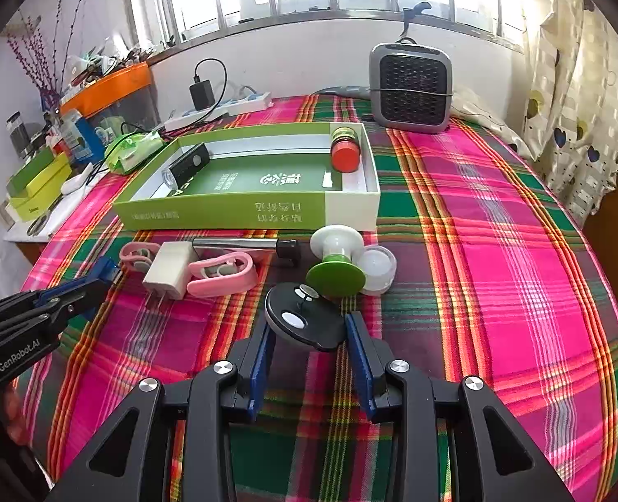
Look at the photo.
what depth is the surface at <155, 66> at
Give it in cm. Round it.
48 centimeters.
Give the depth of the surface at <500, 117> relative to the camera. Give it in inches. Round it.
18 inches.
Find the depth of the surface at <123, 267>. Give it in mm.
191 millimeters.
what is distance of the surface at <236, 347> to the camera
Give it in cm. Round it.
9 centimeters.
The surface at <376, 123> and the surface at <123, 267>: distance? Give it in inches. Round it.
15 inches.
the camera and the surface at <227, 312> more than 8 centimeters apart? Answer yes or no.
Yes.
